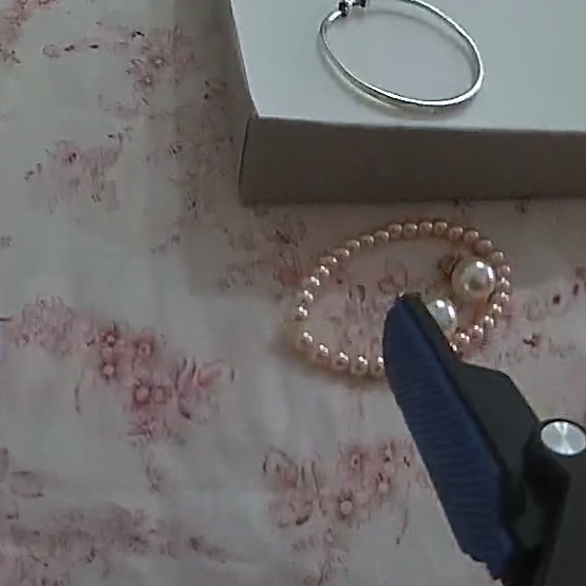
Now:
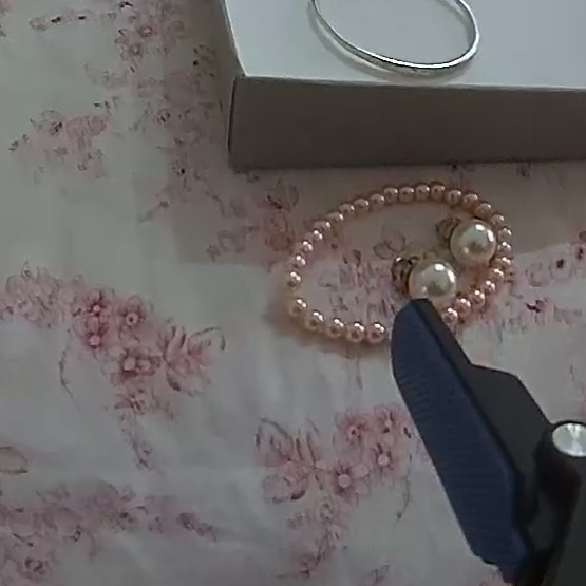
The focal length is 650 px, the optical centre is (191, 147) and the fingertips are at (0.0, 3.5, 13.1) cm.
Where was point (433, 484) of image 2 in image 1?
[430, 507]
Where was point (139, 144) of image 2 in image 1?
[152, 176]
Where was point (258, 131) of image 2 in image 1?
[268, 167]
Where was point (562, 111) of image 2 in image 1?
[563, 151]
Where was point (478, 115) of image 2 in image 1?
[481, 153]
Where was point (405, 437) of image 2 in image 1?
[405, 466]
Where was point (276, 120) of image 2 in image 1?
[285, 157]
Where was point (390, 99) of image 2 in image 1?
[396, 138]
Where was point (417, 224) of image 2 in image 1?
[420, 260]
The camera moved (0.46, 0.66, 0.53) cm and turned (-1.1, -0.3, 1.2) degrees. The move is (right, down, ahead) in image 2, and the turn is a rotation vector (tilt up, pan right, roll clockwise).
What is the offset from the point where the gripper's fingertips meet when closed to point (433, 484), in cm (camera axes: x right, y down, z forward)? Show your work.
Match in image 1: (430, 507)
Lens distortion: too large to triangulate
Estimated depth: about 13.0 cm
Right of the camera: about 5.7 cm
Down from the camera: about 7.9 cm
From the fingertips = (right, down, depth) - fingertips = (5.7, 7.9, 13.0) - (0.0, 3.5, 13.1) = (5.7, 4.4, -0.1) cm
Is that point where the fingertips would close? no
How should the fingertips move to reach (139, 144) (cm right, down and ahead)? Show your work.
Match in image 1: (152, 176)
Lens distortion: small
Corrected for the turn = (152, 176) rotated by (1.1, 0.3, -1.2) degrees = (156, 164)
Shift in y = 164 - 144 = 20 px
Pixels from centre = 164 - 147 = 17 px
Depth = (focal length * move down - pixels from centre * move ahead) / shift = (650 * 0.66 - 17 * 0.53) / 20 = (429 - 9.01) / 20 = 419.99 / 20 = 21.0 cm
Right of the camera = (x - centre x) * depth / focal length = (139 - 191) * 21.0 / 650 = -1.7 cm
Down from the camera = (y - centre y) * depth / focal length = (144 - 147) * 21.0 / 650 = -0.1 cm
From the fingertips = (right, down, depth) - fingertips = (-1.7, -0.1, 21.0) - (0.0, 3.5, 13.1) = (-1.7, -3.6, 7.9) cm
Is that point where the fingertips would close? no
